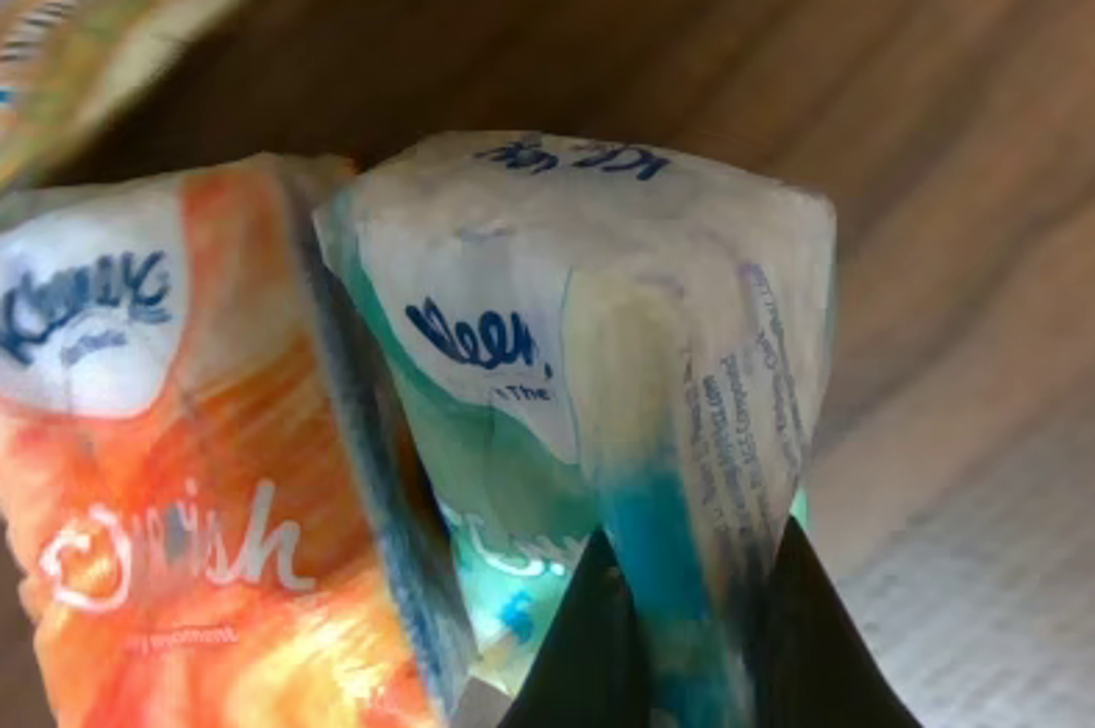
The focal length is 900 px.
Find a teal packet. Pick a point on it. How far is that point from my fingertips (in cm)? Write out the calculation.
Where the fingertips would meet: at (673, 602), depth ≈ 9.5 cm
Teal packet: at (587, 279), depth ≈ 7.7 cm
Forward = object depth - fingertip depth = 7.7 - 9.5 = -1.8 cm
Right of the fingertips ≈ -0.7 cm
Down from the fingertips ≈ -3.4 cm
Distance = √(forward² + right² + down²) = √((-1.8)² + (-0.7)² + (-3.4)²) = 3.9 cm
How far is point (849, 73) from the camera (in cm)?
12.8
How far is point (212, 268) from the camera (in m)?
0.10
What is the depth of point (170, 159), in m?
0.13
